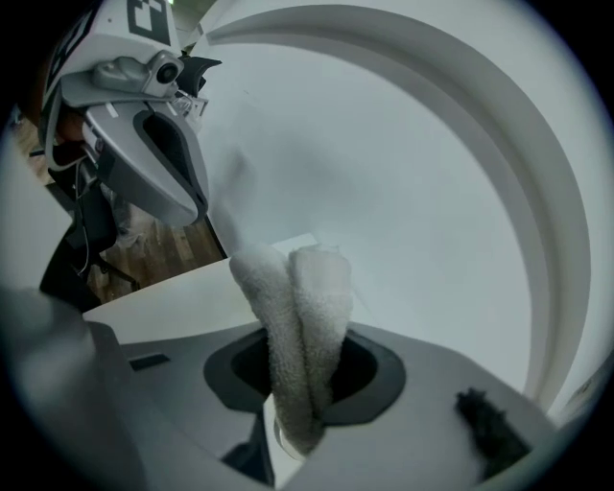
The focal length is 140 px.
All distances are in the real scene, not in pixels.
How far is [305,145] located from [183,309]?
0.582 metres

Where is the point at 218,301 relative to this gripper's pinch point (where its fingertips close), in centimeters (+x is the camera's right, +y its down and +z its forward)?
(-14.3, 4.4, 10.7)

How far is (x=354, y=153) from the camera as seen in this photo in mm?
390

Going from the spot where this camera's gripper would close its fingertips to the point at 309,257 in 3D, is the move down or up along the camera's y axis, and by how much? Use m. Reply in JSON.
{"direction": "up", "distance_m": 0.045}

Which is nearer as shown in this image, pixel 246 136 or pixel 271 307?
pixel 271 307

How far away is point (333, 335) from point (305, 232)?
0.505 metres

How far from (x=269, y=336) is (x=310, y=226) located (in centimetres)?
48.9

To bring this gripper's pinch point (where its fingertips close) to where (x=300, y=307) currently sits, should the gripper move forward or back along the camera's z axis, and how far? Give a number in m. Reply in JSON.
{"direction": "back", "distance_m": 0.034}

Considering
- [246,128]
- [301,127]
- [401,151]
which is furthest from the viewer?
[246,128]

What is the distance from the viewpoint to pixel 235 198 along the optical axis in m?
0.805

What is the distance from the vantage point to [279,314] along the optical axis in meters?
0.075

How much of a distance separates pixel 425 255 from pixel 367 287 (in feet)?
0.690

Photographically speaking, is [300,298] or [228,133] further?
[228,133]

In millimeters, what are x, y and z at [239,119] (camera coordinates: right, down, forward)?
(-396, -732, 647)

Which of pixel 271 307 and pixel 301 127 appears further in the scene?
pixel 301 127

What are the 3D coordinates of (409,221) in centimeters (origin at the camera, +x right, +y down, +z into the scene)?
(28.2, -6.4, 35.1)

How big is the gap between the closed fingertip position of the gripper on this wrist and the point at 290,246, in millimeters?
316

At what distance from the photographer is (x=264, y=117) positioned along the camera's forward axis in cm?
54.5

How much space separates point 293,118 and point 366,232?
525mm

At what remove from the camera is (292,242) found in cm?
43.5

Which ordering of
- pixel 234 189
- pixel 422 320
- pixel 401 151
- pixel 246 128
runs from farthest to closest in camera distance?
pixel 234 189, pixel 246 128, pixel 422 320, pixel 401 151

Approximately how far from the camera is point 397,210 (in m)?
0.363

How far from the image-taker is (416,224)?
34.1 centimetres

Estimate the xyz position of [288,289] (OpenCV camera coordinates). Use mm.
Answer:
(-11, 26, 80)

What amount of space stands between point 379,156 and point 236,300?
1.636 feet

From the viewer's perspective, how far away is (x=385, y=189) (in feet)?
1.209

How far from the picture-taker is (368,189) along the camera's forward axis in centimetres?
39.5
